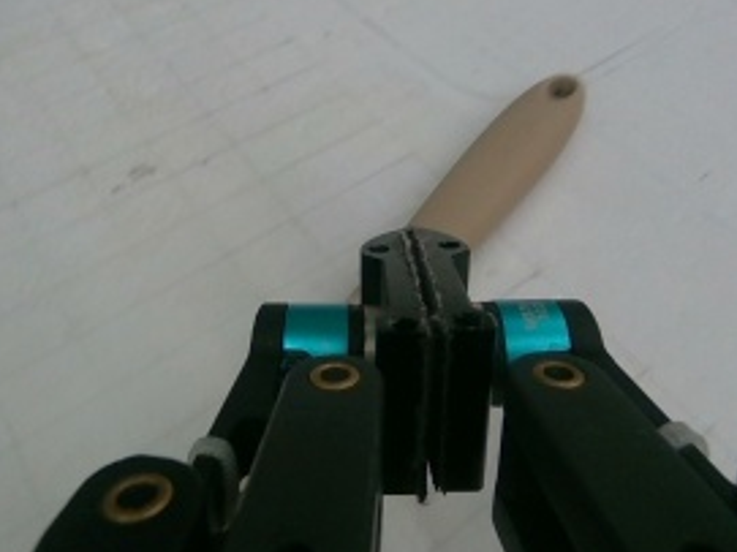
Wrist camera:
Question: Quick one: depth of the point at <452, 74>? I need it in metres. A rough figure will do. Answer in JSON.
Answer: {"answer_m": 0.22}

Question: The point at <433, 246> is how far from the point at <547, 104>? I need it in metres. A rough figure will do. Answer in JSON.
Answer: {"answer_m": 0.13}

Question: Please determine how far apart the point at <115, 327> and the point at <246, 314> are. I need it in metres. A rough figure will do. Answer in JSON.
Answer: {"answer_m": 0.04}

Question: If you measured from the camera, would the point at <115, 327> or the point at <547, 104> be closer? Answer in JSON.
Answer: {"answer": "point at <115, 327>"}

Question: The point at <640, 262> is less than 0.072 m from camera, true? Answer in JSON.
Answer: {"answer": false}

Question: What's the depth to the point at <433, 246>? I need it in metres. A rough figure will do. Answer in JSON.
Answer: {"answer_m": 0.09}

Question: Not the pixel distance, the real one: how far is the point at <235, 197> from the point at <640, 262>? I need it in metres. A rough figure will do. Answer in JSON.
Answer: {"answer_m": 0.13}

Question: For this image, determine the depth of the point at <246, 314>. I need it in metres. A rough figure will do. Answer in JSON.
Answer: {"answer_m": 0.16}

